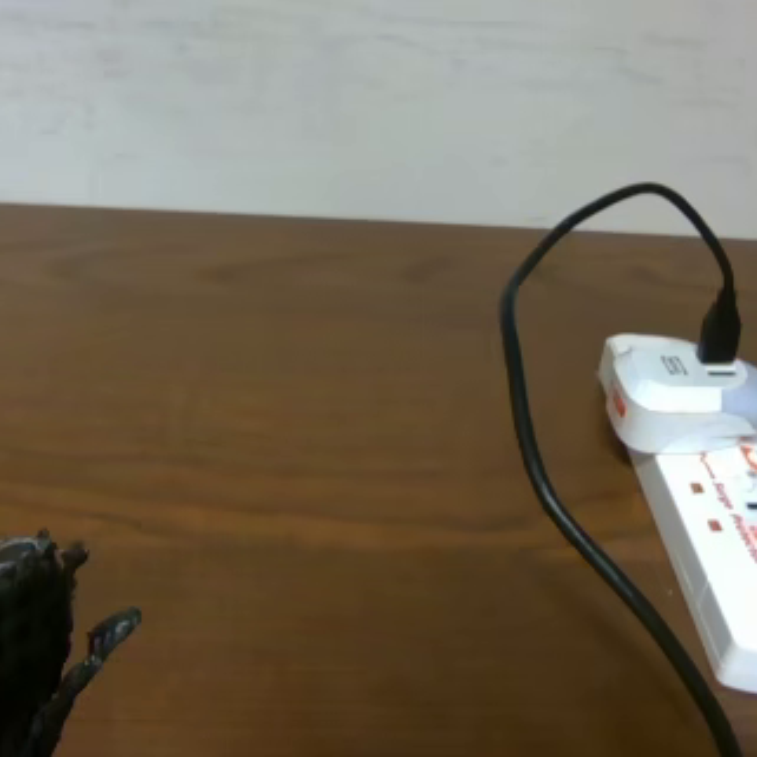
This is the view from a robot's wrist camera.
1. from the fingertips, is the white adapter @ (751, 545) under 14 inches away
yes
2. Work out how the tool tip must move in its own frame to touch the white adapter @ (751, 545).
right 4.9 inches, then down 5.3 inches, then forward 6.8 inches
